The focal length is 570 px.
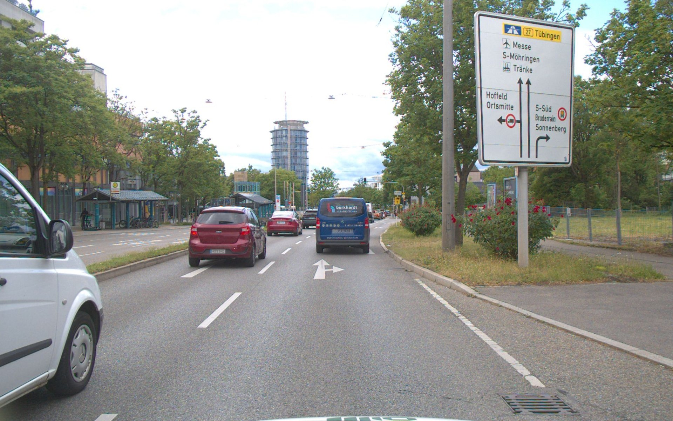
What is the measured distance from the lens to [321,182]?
79816 mm

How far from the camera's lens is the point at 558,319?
24.2 feet

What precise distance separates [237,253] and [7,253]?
1016 cm

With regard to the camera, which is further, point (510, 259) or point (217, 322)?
point (510, 259)

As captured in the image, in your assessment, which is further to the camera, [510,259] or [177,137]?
[177,137]

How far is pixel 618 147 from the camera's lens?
15.9 metres

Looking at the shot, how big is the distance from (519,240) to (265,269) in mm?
6330

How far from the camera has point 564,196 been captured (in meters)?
67.4

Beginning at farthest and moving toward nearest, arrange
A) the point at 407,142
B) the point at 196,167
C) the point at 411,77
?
the point at 196,167 > the point at 407,142 > the point at 411,77

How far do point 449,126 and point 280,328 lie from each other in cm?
1066

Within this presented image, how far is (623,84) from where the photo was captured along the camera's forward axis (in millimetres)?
17387

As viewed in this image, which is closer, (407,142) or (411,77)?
(411,77)

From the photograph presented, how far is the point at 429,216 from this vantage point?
2752 centimetres

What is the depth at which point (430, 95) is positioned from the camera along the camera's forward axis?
57.5 feet

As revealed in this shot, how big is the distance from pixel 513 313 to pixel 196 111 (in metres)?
67.4

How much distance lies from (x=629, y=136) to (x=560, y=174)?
5288 cm

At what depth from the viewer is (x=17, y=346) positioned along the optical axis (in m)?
3.52

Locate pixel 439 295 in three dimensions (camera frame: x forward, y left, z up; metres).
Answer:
(9.94, -1.71, -1.48)

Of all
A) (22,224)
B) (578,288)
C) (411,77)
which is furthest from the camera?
(411,77)

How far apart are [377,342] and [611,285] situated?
556 centimetres

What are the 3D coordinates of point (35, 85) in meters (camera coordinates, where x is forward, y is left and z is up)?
(32.08, 17.35, 6.59)

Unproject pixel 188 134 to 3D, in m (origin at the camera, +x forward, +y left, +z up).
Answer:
(71.10, 19.36, 8.74)

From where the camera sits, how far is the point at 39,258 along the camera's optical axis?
3.85m
